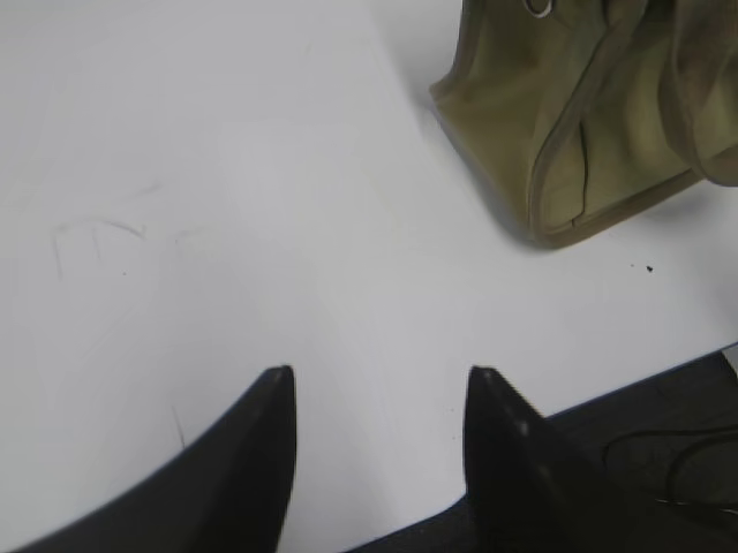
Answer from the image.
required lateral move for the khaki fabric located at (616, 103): right
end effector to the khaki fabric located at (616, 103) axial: 21.9 centimetres
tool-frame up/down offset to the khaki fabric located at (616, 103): up by 4.3 centimetres
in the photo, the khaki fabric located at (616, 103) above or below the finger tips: above
